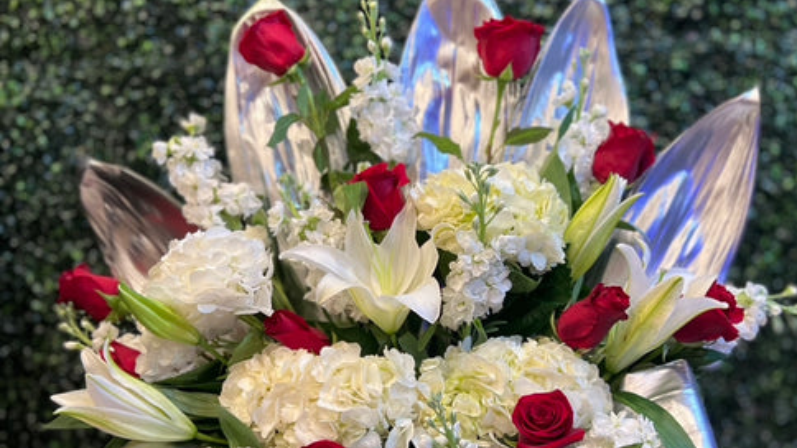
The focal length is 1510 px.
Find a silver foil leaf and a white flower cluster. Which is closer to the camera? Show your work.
Silver foil leaf: pixel (450, 68), depth ≈ 137.2 cm
White flower cluster: pixel (330, 399), depth ≈ 112.5 cm
Depths: 112.5 < 137.2
Answer: white flower cluster
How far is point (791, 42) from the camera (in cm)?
164.2
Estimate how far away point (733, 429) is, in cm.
167.1
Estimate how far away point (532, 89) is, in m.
1.363
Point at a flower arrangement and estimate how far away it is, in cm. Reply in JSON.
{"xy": [415, 307], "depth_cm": 112.9}
